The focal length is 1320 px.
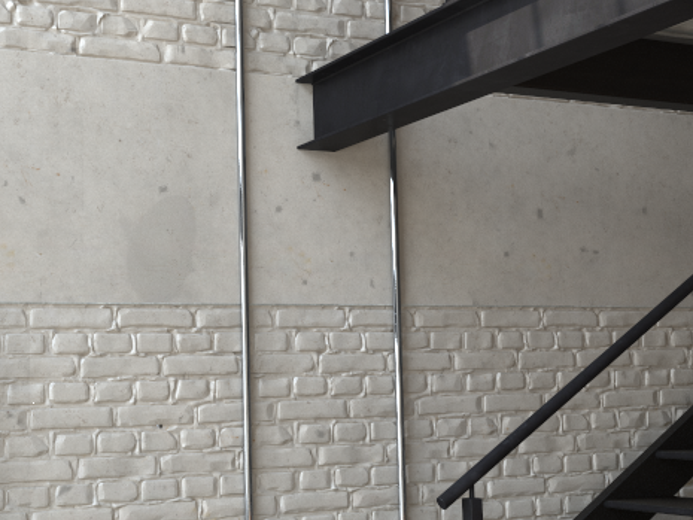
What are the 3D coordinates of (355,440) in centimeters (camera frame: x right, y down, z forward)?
(3, 62, 449)

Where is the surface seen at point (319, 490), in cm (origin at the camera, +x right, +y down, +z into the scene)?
(-9, 77, 441)

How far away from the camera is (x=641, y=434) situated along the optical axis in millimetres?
5064

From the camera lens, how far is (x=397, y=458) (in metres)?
4.54

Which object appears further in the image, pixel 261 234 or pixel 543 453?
pixel 543 453

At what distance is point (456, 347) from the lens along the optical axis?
4711 millimetres

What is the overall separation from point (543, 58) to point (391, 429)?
1690 millimetres

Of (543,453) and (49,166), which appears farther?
(543,453)

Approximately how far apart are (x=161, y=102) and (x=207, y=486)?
1248mm

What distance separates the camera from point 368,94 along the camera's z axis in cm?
418

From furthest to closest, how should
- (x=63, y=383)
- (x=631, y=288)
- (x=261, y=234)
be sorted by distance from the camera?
(x=631, y=288) > (x=261, y=234) > (x=63, y=383)

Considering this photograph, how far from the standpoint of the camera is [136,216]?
420 cm

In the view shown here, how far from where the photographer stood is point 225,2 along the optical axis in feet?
14.5

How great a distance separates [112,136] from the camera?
419 centimetres

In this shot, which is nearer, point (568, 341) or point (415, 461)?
point (415, 461)

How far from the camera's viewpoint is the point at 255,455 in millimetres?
4318

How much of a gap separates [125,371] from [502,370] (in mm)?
1427

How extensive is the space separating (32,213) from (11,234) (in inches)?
3.6

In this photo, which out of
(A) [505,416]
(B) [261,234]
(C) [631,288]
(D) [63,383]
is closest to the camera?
(D) [63,383]

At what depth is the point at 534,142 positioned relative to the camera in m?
4.96

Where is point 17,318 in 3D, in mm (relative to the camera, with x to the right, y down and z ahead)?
(-997, 176, 4003)

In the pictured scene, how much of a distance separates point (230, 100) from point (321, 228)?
0.53 metres

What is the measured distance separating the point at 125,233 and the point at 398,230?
0.98m
